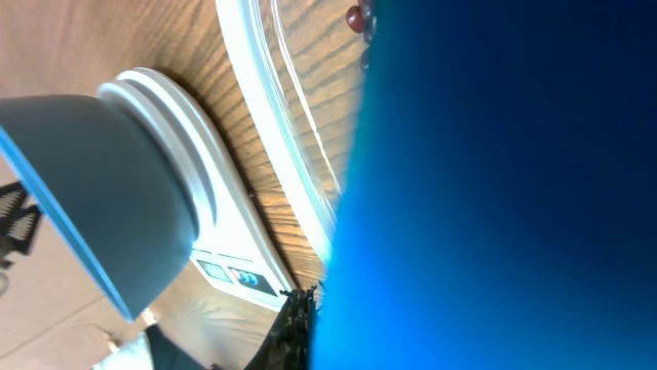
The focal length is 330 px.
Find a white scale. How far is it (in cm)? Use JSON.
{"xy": [236, 258], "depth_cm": 26.8}
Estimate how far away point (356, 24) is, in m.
0.130
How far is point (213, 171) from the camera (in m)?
0.222
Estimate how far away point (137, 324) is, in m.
0.965
